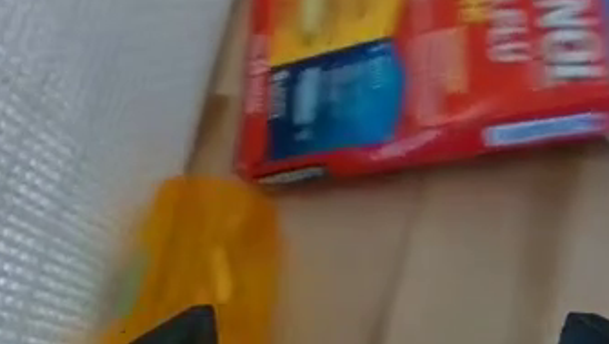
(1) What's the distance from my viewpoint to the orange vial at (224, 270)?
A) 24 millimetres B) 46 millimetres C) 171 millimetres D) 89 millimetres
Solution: C) 171 millimetres
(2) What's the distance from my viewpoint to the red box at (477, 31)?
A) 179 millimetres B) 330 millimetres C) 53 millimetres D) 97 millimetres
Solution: A) 179 millimetres
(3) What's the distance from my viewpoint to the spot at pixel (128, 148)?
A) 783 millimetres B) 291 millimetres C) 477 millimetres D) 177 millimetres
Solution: D) 177 millimetres
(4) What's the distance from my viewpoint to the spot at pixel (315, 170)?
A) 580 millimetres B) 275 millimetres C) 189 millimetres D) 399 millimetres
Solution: C) 189 millimetres
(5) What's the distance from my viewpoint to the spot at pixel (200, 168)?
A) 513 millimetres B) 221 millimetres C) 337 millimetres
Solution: B) 221 millimetres
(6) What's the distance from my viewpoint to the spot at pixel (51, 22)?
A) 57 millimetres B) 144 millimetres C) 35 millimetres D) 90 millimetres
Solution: B) 144 millimetres
